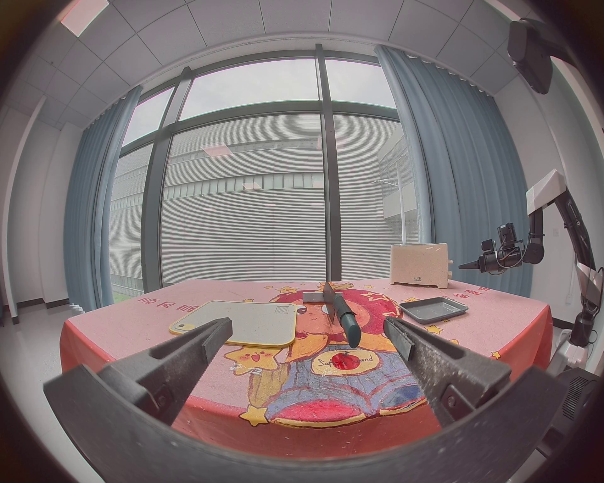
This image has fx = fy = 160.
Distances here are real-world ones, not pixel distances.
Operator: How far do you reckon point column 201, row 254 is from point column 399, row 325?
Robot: 1319mm
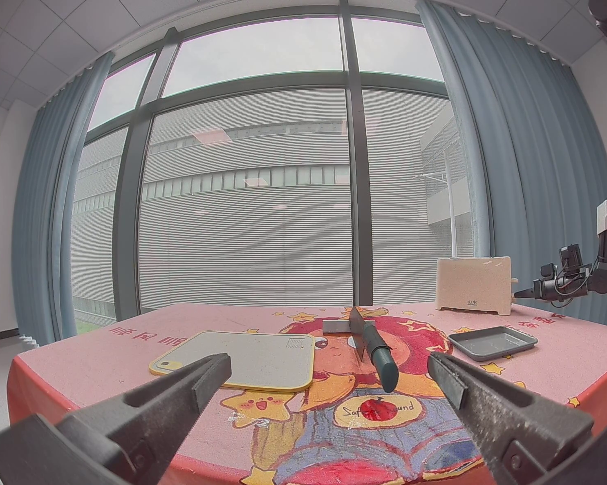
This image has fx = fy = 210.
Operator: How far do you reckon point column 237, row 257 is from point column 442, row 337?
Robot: 1025mm
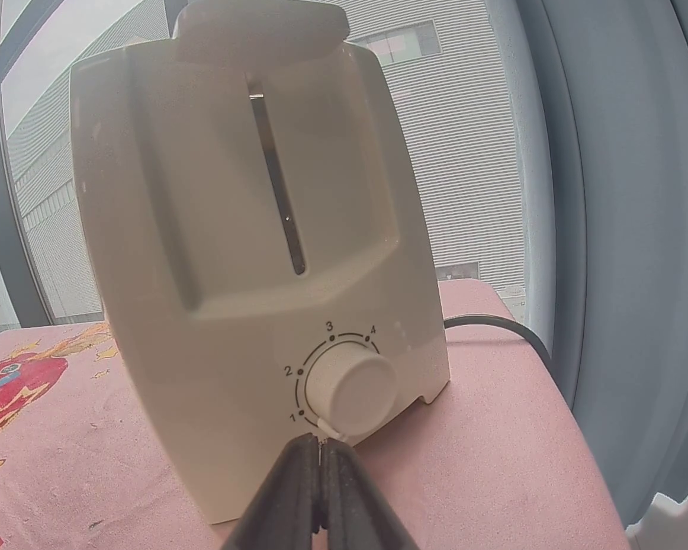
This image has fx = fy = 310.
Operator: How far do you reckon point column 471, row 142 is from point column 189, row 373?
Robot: 568mm
